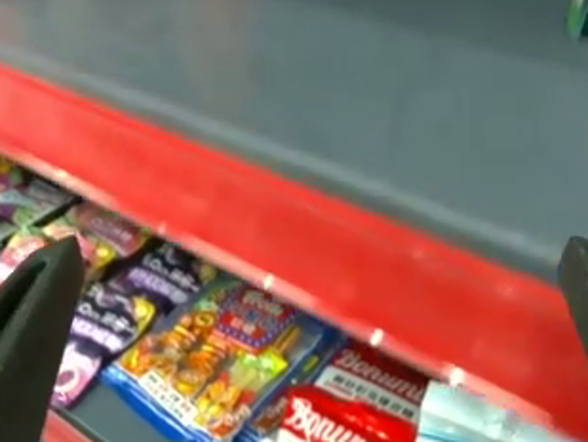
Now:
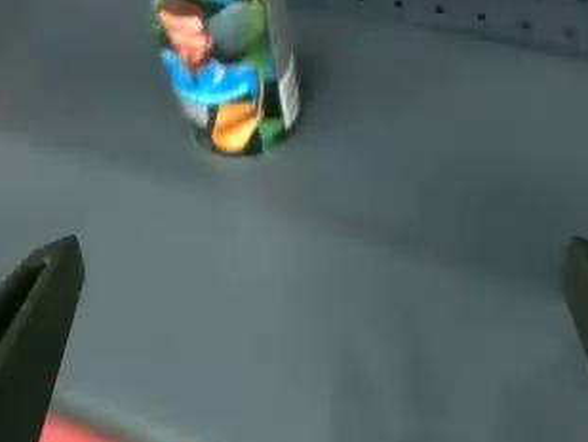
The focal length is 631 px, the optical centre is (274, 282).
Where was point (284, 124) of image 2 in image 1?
out of view
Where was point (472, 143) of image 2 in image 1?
out of view
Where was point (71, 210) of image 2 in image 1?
[425, 64]
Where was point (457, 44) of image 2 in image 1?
out of view
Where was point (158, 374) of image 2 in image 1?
out of view
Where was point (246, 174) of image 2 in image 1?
out of view
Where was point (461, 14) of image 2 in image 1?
out of view
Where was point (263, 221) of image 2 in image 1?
out of view
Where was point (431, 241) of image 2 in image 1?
out of view
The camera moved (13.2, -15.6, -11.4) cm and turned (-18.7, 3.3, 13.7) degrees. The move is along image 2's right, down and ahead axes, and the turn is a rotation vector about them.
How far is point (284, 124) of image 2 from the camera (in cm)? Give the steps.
Same point in image 1: out of view, so can't triangulate
Estimated depth ≈ 34.2 cm
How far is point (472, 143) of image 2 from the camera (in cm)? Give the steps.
Same point in image 1: out of view, so can't triangulate
Estimated depth ≈ 34.6 cm
